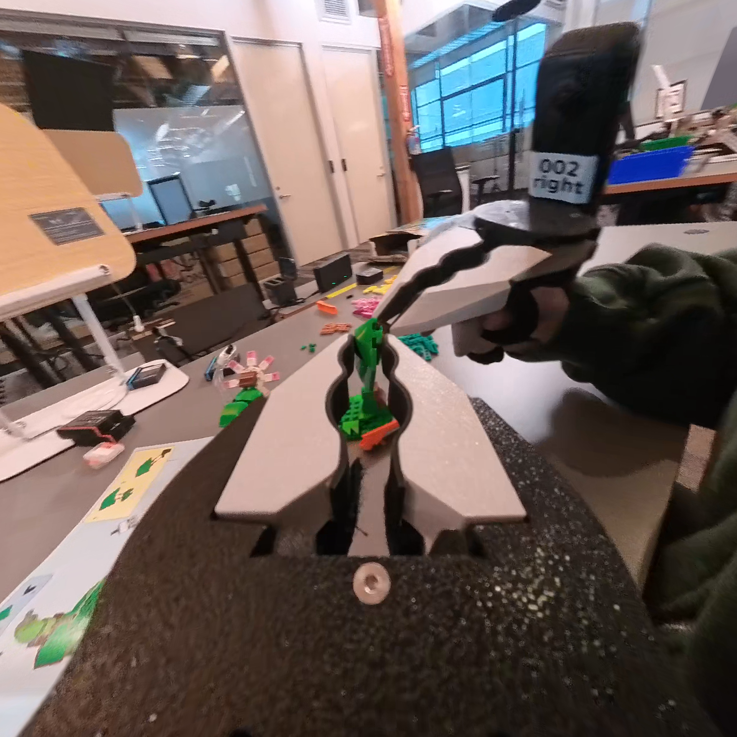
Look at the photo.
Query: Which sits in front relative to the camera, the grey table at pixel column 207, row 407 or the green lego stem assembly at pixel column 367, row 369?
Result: green lego stem assembly
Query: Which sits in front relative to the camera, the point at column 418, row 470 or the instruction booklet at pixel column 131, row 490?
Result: point at column 418, row 470
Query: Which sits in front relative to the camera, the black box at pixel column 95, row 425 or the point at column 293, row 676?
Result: point at column 293, row 676
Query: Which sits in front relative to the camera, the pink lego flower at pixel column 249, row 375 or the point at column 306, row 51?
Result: pink lego flower at pixel column 249, row 375
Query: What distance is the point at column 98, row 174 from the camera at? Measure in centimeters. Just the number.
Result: 125.6
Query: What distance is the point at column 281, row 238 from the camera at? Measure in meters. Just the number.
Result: 4.255
